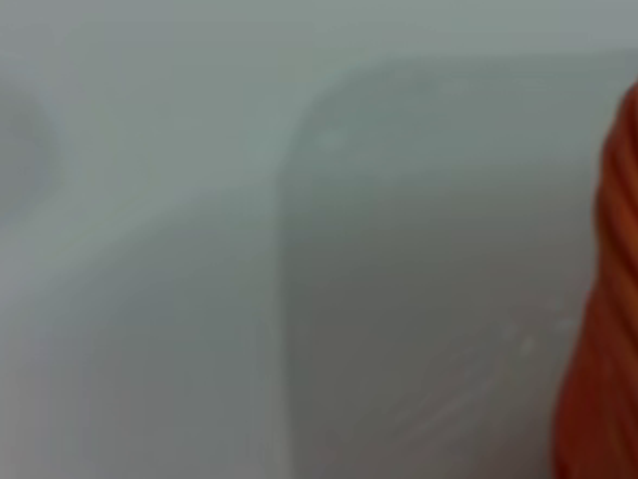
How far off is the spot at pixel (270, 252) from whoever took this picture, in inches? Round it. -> approximately 11 in
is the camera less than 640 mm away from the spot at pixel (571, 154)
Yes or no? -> yes
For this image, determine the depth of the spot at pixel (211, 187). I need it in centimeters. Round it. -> approximately 28 cm
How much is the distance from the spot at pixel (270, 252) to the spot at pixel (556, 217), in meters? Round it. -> approximately 0.07 m
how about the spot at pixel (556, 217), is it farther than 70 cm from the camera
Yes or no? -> no
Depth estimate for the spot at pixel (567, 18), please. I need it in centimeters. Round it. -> approximately 31 cm
